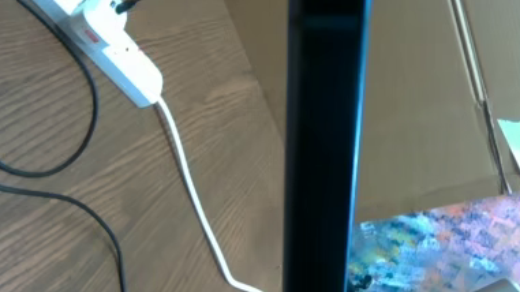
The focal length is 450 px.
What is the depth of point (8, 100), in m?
0.423
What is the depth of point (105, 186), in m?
0.510
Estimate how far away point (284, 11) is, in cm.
93.5
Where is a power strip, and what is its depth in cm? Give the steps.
Position in the image: (78, 8)
Opposite edges: (79, 48), (115, 12)
Span in the image = √((115 − 79)² + (48 − 12)²) = 51 px
Actual span ≈ 5.9 cm
Depth = focal length × actual span ÷ span in the image = 450 × 5.9 ÷ 51 = 52.1 cm
